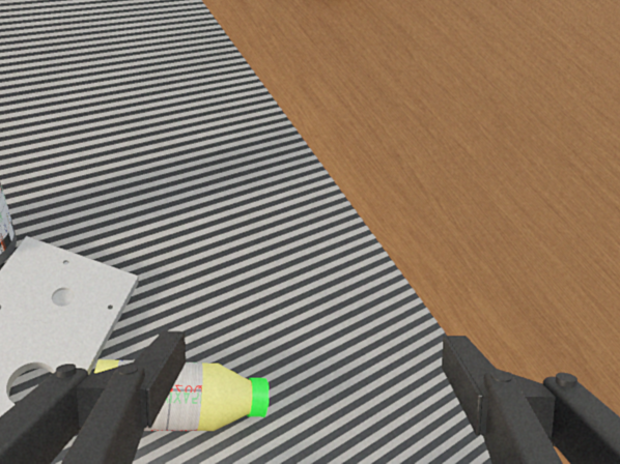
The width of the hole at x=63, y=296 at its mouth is 1.8 cm.
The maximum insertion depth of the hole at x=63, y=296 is 0.5 cm.
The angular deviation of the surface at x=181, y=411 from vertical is 46°.
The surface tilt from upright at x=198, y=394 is 76°.
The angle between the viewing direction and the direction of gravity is 38°.
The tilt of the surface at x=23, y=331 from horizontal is 0°.
